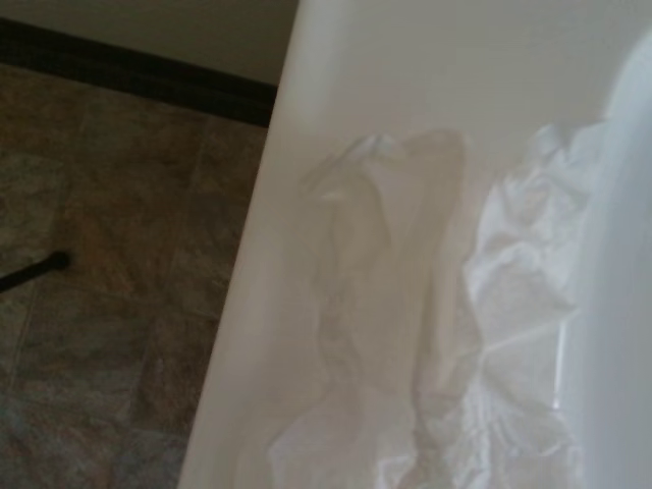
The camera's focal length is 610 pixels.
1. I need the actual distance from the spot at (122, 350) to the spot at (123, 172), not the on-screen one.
12.6 inches
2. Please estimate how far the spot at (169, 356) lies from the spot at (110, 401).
5.1 inches
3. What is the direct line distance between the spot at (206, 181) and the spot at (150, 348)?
12.5 inches
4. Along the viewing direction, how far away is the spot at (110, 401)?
43.3 inches
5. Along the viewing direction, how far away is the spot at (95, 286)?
43.5 inches
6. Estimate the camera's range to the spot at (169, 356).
43.5 inches
